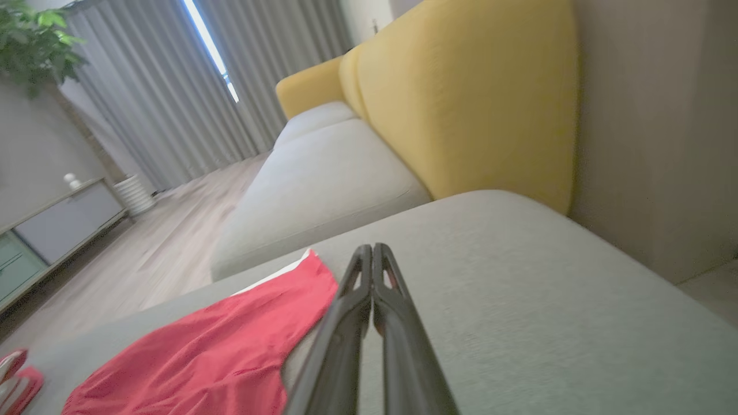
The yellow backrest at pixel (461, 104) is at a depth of 20 inches.
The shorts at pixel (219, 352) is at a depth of 12 inches.
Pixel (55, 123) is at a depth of 99 inches.
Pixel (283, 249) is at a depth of 25 inches.
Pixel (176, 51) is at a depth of 116 inches.
